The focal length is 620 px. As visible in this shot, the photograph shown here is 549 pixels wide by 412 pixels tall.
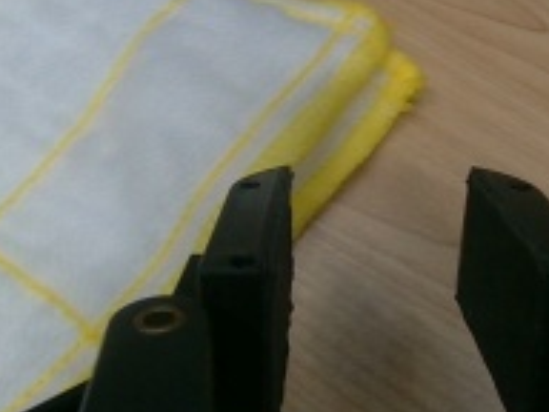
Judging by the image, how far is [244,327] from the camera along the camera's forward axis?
0.073 m

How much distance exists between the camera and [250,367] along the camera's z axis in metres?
0.075

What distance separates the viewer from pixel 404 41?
0.520 feet

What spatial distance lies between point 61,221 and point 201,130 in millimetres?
35

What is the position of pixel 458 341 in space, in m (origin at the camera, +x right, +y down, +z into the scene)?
(0.037, 0.027, 0.123)

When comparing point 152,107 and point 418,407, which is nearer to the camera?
point 418,407

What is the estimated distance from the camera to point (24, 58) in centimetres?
15.1

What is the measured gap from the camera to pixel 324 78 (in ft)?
0.455

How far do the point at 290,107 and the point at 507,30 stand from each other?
0.225ft

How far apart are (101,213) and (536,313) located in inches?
3.67

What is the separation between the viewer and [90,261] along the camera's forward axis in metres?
0.130

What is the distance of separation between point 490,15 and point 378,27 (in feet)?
0.128

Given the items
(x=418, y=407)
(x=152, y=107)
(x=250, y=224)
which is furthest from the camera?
(x=152, y=107)

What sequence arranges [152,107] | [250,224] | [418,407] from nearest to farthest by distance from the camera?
[250,224]
[418,407]
[152,107]

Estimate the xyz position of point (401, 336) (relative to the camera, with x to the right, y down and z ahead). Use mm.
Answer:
(26, 26, 124)

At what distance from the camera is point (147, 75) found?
5.73 inches

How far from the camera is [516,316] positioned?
0.256 ft

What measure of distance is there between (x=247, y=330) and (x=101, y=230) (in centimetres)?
6.9

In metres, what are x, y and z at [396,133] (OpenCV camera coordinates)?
(0.029, -0.017, 0.146)

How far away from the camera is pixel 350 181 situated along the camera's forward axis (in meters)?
0.140

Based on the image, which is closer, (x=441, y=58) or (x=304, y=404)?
(x=304, y=404)

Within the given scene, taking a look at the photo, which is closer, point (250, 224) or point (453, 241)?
point (250, 224)
